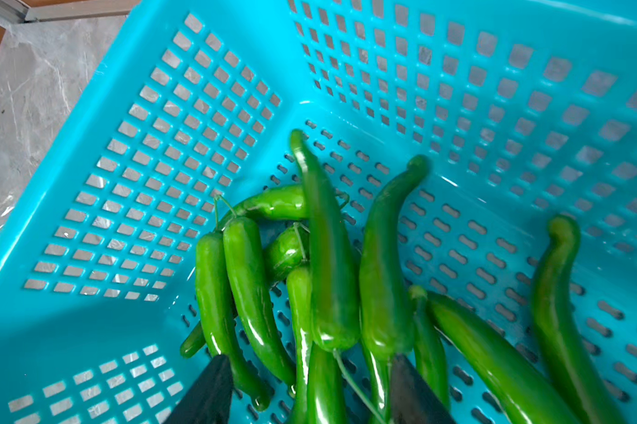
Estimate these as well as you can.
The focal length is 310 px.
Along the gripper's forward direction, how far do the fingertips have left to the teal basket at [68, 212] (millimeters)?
84
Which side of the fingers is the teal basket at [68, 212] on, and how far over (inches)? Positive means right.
-5.2
